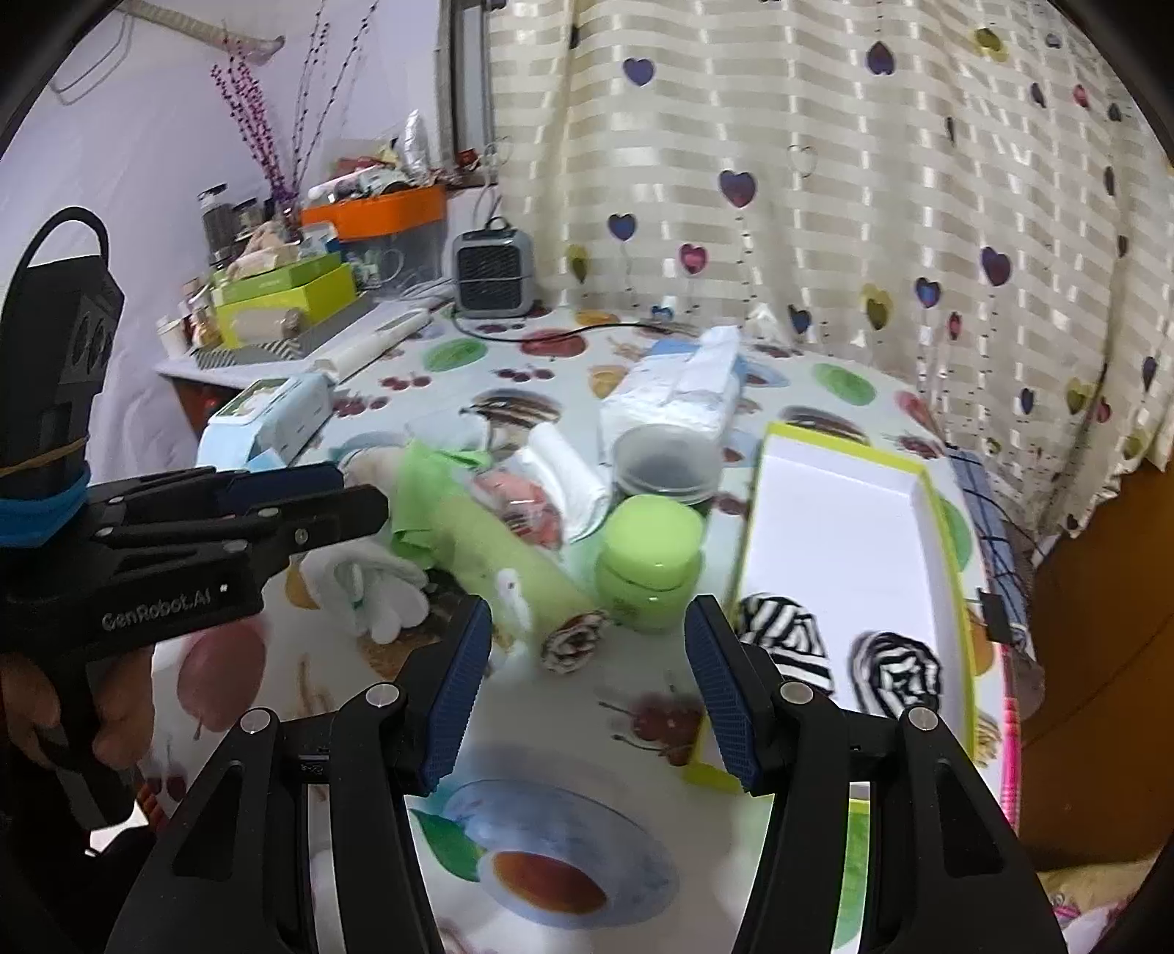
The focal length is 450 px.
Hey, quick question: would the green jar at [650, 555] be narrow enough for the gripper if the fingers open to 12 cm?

yes

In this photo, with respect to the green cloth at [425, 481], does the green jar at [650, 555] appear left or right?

right

